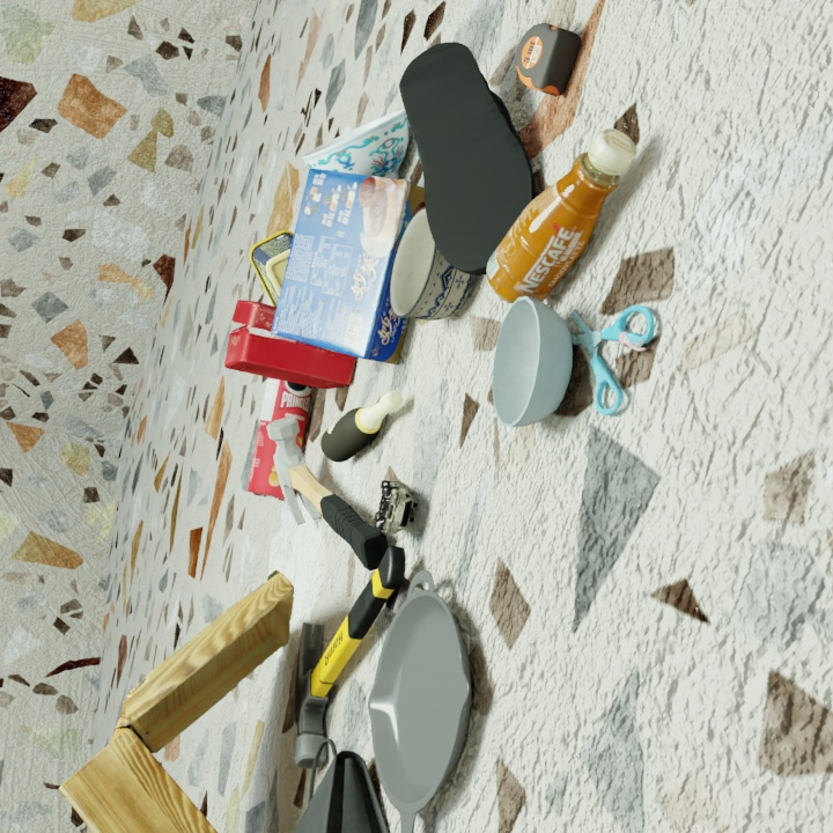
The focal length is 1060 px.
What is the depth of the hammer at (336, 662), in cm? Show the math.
Opposite edges: (399, 547), (296, 765)
Real size across the line of sight ≈ 26.1 cm
Size in pixels = √((399 - 296)² + (765 - 547)²) = 241 px
Depth = focal length × real size / size in pixels = 1060 × 26.1 / 241 = 114.8 cm
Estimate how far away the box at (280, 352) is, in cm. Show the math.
Opposite edges: (230, 332), (356, 361)
Real size across the line of sight ≈ 17.2 cm
Size in pixels = √((356 - 230)² + (361 - 332)²) = 129 px
Depth = focal length × real size / size in pixels = 1060 × 17.2 / 129 = 141.3 cm
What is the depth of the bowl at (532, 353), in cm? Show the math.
Opposite edges: (535, 298), (519, 426)
Real size across the line of sight ≈ 10.4 cm
Size in pixels = √((535 - 519)² + (426 - 298)²) = 129 px
Depth = focal length × real size / size in pixels = 1060 × 10.4 / 129 = 85.5 cm
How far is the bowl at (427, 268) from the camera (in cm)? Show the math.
Opposite edges: (425, 206), (424, 319)
Real size across the line of sight ≈ 11.6 cm
Size in pixels = √((425 - 424)² + (319 - 206)²) = 113 px
Depth = focal length × real size / size in pixels = 1060 × 11.6 / 113 = 108.8 cm
